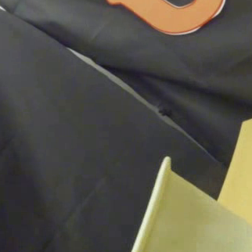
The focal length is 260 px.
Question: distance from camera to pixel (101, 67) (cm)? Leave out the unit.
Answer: 101.1

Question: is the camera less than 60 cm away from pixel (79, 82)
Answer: no

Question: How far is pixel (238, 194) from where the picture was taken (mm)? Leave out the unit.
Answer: 578

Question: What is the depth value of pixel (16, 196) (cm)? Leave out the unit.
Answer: 78.7

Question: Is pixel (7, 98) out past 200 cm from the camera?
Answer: no

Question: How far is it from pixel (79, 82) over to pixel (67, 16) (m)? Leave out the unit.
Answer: 0.320

